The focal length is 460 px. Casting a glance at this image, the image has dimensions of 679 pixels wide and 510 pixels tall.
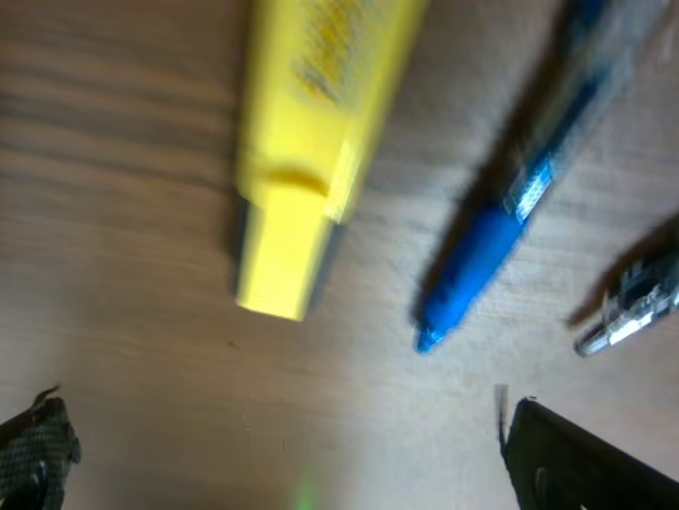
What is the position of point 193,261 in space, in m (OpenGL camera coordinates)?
(-0.043, -0.002, -0.131)

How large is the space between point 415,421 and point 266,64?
0.153 metres

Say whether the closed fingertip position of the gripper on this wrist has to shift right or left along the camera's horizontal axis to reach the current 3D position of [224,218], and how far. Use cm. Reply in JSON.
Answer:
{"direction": "left", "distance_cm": 2.1}

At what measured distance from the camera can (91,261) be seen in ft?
0.433

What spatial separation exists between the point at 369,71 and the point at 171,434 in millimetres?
186

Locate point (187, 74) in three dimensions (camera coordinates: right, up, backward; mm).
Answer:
(-33, 39, -95)

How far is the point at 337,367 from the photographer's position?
0.541ft

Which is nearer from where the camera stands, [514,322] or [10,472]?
[10,472]

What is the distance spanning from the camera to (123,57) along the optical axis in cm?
9.2

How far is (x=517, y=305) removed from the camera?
0.142m

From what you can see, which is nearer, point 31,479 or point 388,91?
point 31,479

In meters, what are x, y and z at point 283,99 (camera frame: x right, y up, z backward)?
(-0.011, 0.029, -0.085)

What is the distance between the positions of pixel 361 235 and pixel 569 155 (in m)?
0.051

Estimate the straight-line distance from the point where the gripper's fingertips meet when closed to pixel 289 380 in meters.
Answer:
0.079

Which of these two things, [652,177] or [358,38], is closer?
[358,38]

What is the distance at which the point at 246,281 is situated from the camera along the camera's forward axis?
0.374ft

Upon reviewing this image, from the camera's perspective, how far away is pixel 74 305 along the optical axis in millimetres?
146

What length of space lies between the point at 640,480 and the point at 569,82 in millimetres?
70

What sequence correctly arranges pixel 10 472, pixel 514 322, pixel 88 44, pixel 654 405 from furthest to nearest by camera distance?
pixel 654 405 → pixel 514 322 → pixel 88 44 → pixel 10 472

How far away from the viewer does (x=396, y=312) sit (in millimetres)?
145

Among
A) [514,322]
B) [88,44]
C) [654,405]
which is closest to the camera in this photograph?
[88,44]

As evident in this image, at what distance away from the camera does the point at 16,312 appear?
14.9cm

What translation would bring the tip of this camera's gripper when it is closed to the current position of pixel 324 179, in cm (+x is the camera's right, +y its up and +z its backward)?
(0.7, 5.0, -0.2)

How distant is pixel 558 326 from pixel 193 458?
0.175 metres

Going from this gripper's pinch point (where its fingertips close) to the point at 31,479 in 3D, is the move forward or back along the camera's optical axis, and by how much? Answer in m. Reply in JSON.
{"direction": "back", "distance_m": 0.019}

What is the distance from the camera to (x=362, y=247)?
12.7 cm

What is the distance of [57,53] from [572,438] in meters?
0.123
